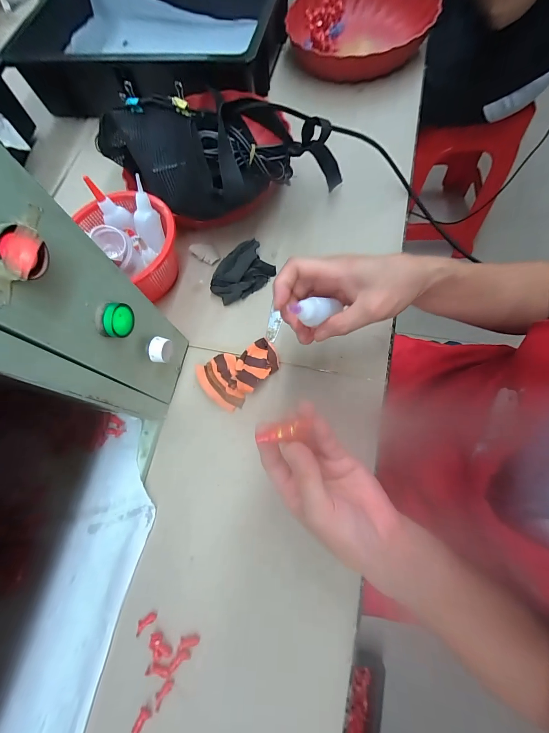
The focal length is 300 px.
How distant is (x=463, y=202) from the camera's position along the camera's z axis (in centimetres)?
138.7

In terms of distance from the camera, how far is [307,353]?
1.190ft

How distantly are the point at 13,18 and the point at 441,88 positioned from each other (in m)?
0.98

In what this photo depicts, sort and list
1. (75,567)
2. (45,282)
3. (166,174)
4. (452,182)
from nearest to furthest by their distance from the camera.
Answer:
(45,282) → (75,567) → (166,174) → (452,182)

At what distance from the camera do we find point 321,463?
24.2cm

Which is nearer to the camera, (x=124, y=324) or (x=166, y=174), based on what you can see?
(x=124, y=324)

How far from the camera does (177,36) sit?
2.034 ft

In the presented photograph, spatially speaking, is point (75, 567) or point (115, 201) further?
point (115, 201)

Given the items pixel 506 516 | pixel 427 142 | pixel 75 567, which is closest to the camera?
pixel 506 516

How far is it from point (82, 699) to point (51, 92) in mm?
861

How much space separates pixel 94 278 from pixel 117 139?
0.33 metres

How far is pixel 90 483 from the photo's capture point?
12.52 inches

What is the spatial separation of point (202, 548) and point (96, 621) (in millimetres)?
119

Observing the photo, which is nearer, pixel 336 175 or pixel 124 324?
pixel 124 324

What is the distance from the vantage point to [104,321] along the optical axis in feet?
0.75

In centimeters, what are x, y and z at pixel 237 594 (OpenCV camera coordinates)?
(-3.7, 22.8, 28.9)

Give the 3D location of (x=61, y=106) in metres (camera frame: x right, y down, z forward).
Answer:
(-0.398, -0.483, 0.562)

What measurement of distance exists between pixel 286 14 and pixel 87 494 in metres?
0.79

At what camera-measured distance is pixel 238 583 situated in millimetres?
293

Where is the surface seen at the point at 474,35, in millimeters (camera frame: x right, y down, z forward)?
(379, -627, 583)

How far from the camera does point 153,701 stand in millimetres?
259

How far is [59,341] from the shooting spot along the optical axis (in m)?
0.20

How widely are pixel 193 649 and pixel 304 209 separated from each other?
54.4 cm
